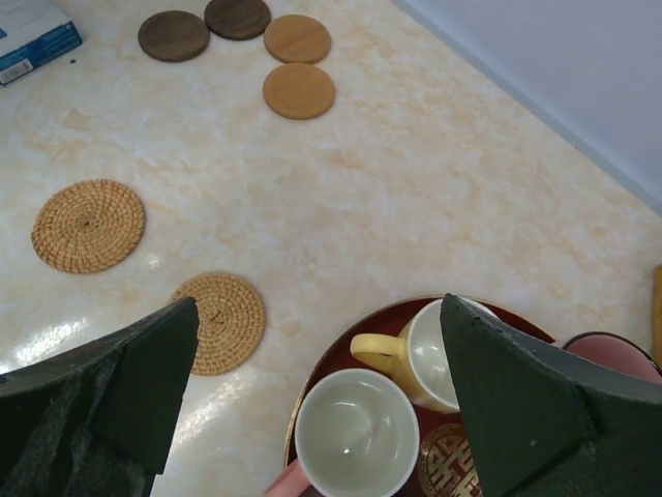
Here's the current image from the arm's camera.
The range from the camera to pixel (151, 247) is 41.2 centimeters.
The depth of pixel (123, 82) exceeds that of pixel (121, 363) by 40.0 centimeters.
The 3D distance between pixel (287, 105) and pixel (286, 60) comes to 7.5 centimeters.
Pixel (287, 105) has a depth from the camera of 49.7 centimeters.
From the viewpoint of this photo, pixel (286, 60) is 52.6 centimeters away.
